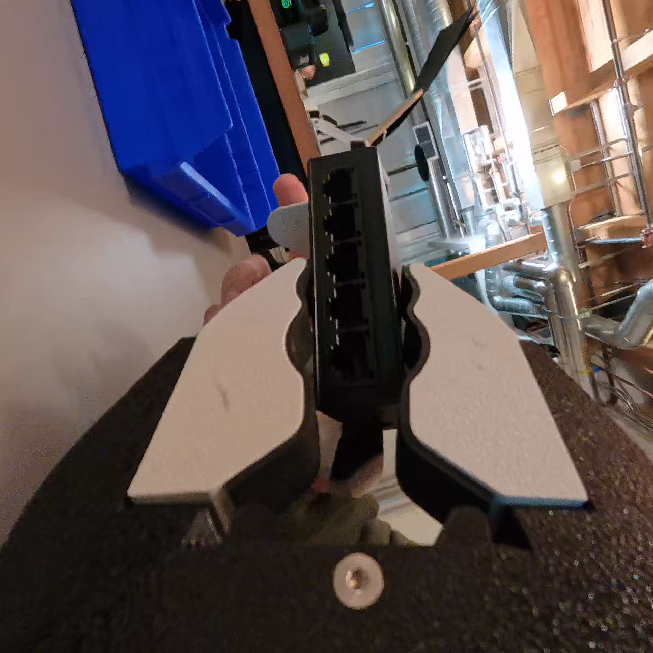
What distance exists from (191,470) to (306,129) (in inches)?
26.85

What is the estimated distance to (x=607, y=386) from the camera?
3888 mm

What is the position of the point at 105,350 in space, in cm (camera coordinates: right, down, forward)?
(-13.2, 1.4, 26.3)

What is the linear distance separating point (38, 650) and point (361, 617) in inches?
1.45

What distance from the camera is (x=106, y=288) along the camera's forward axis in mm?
283

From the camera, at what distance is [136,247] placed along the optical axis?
13.25 inches

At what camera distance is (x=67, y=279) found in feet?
0.819

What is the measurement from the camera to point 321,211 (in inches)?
5.04

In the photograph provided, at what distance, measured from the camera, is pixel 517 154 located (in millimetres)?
3532

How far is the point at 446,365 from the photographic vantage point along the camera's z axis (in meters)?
0.084

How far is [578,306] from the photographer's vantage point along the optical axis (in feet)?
12.133

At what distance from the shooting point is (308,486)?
0.080 meters

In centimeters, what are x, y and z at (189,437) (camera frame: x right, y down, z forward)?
(-2.3, 1.9, 7.4)

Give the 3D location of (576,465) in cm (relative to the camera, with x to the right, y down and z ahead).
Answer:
(4.1, 2.2, 6.5)

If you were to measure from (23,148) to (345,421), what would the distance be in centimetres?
25.7
